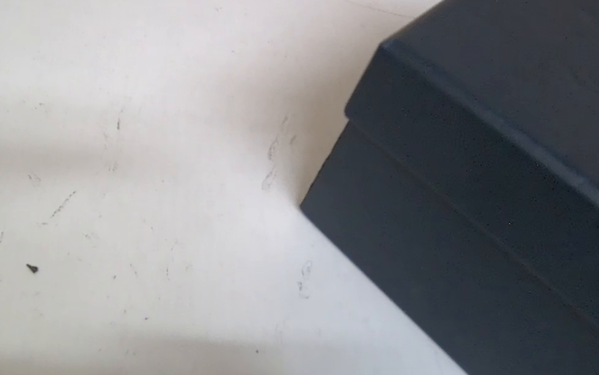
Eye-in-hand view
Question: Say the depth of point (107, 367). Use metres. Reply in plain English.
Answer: Roughly 0.125m.

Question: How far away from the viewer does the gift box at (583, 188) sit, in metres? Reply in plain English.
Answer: Looks like 0.114m.

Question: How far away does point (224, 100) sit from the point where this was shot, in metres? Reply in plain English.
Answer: About 0.212m from the camera.

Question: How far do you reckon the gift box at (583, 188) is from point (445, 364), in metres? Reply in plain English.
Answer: I get 0.079m.

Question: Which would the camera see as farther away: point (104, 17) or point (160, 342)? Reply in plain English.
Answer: Point (104, 17), by depth.

